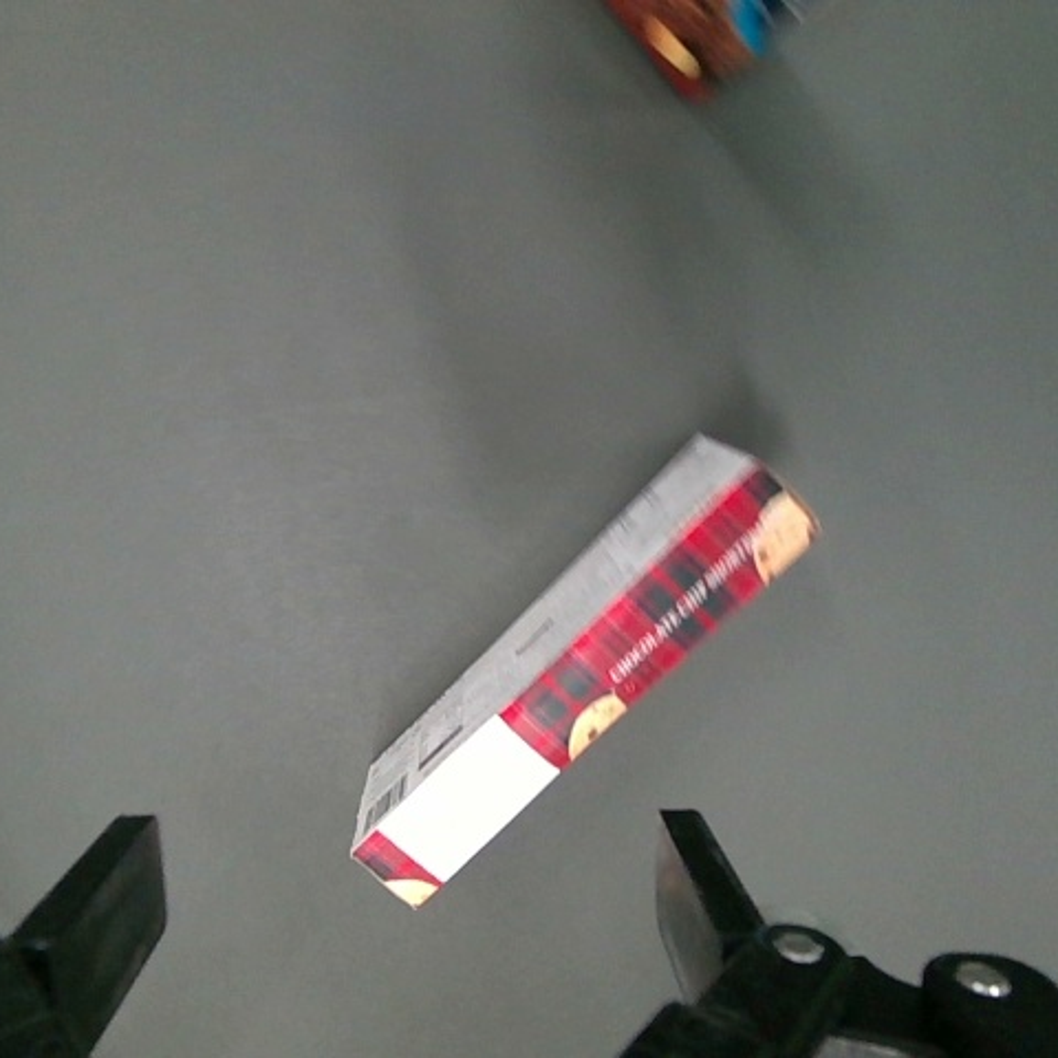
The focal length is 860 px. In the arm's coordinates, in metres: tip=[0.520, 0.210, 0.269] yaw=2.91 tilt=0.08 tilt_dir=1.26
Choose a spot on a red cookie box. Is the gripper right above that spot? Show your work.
Red cookie box: pixel (589, 666)
Spot straight below the gripper: (440, 515)
Error right in the image ≈ 0.061 m
Error up in the image ≈ -0.039 m
Image right, in the arm's axes = (cos(yaw), sin(yaw)) = (cos(2.91), sin(2.91)) = (-0.973, 0.230)
Image up, in the arm's axes = (-sin(yaw), cos(yaw)) = (-0.230, -0.973)
Move = error right · image right + error up · image up = 0.061 · (-0.973, 0.230) + (-0.039) · (-0.230, -0.973) = (-0.050, 0.052) m
Goal = tip + move = (0.520, 0.210) + (-0.050, 0.052) = (0.470, 0.262) m
Length of the move = √((-0.050)² + 0.052²) = 0.072 m
Lined up (within 0.02 m)? 0.072 ≥ 0.02, so no
